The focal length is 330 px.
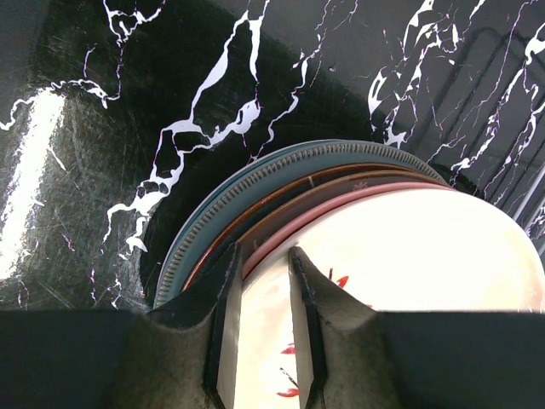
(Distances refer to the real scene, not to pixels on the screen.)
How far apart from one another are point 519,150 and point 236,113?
268 millimetres

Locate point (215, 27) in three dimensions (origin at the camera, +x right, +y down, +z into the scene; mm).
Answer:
(-29, -89, 162)

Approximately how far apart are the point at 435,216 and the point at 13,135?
0.650 feet

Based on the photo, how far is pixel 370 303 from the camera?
0.170 metres

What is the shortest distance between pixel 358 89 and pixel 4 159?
0.631 ft

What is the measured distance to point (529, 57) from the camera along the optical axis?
0.256 metres

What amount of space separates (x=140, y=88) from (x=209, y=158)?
0.163 feet

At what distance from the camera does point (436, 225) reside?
0.529 feet

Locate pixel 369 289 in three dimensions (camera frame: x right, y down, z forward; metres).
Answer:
(0.048, 0.041, 0.165)

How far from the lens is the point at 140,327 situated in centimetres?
3.4

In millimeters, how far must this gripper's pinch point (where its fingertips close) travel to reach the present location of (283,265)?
11

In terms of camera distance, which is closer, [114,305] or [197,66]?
[197,66]

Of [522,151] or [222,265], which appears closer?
[222,265]

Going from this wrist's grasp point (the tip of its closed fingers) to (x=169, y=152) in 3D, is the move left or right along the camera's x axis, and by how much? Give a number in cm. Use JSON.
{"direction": "left", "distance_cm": 5.4}

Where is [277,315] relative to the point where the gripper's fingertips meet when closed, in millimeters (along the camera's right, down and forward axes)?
(3, 30, 2)

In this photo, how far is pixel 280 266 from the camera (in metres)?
0.141

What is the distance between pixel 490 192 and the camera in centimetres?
30.5

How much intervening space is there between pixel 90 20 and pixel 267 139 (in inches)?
4.00

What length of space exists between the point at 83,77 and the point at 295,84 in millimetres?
107

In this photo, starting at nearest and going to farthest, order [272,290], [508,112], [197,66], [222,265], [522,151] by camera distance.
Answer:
[222,265]
[272,290]
[197,66]
[508,112]
[522,151]

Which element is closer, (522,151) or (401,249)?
(401,249)

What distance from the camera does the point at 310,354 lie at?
0.215 feet

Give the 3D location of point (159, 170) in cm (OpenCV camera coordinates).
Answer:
(-6.2, -2.0, 17.9)

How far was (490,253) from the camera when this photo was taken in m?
0.180

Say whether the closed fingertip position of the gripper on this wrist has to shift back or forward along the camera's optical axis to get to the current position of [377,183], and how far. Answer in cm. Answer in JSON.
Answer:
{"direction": "forward", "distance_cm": 1.9}

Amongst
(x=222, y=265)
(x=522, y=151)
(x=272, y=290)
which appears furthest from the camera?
(x=522, y=151)

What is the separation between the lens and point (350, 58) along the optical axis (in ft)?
0.647
